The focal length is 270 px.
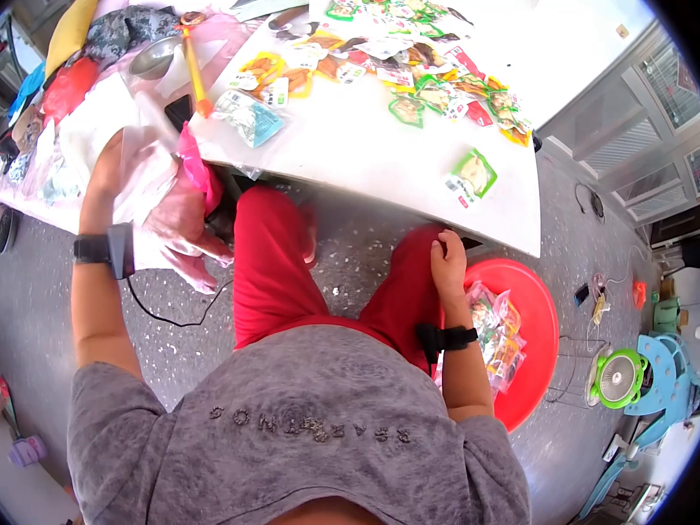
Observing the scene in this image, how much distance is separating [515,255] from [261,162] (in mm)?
1070

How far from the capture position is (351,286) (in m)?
0.89

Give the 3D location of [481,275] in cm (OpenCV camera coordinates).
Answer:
(49.4, 5.0, 92.0)

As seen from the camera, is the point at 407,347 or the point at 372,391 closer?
the point at 372,391

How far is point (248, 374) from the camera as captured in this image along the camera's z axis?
0.730 ft

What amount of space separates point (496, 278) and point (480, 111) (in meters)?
0.67

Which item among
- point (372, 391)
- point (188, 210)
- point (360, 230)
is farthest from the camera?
point (360, 230)

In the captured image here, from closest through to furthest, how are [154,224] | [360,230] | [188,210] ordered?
1. [154,224]
2. [188,210]
3. [360,230]

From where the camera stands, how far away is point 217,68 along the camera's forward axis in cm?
48.3

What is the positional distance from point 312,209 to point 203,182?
1.500 ft

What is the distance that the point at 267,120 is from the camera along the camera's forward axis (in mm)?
429

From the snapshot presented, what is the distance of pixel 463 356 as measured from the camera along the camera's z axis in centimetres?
37.7

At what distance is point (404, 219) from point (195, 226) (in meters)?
0.69

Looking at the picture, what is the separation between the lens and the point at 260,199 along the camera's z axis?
0.46 metres

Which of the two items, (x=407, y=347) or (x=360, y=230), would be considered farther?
(x=360, y=230)

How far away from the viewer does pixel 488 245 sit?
23.86 inches

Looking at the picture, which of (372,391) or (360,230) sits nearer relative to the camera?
(372,391)

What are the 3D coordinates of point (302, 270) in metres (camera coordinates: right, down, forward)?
(-0.087, 0.015, 0.487)

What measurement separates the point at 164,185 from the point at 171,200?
0.04 metres

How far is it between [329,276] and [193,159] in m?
0.58

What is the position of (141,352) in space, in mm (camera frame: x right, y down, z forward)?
(-780, 347, 741)

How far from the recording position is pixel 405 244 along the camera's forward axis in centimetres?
52.9

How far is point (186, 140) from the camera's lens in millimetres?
416
